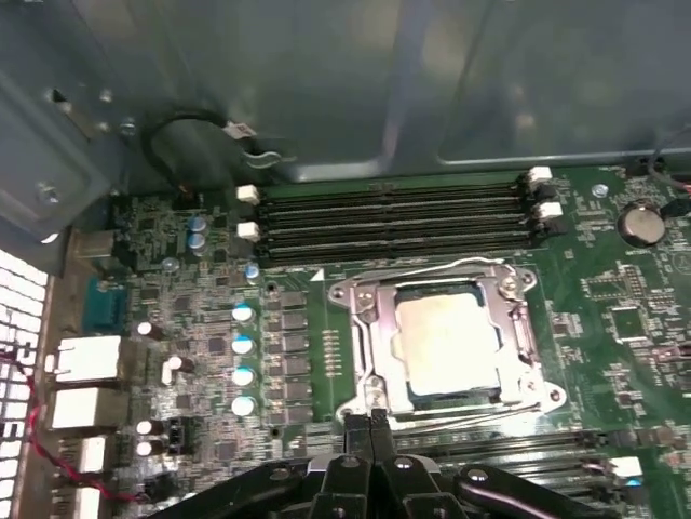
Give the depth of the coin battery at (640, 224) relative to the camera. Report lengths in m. roughly 0.218 m
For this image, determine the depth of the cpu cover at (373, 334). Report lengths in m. roughly 0.196 m
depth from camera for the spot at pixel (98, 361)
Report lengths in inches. roughly 6.6 in
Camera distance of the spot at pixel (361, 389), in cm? roughly 19.0 cm
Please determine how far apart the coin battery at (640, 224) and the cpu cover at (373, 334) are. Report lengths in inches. roughly 5.9 in
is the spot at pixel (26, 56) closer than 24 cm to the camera yes
